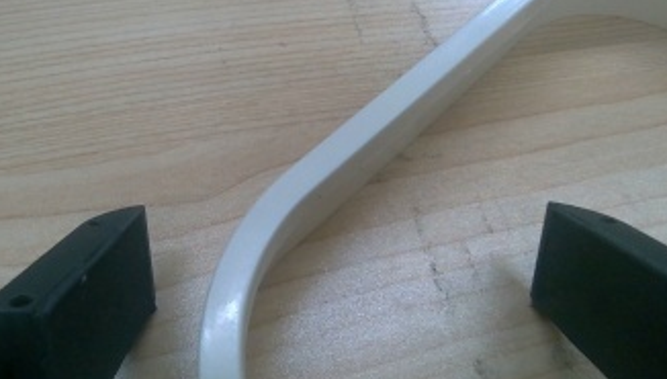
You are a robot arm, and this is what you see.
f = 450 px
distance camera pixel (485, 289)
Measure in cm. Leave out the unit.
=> 10.4
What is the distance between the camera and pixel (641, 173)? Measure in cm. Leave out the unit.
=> 12.3
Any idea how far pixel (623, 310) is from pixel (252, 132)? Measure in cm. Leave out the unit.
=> 9.0
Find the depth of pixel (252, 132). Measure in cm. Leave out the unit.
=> 12.1
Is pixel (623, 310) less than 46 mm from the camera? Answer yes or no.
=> No.
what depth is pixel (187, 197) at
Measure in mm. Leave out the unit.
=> 110
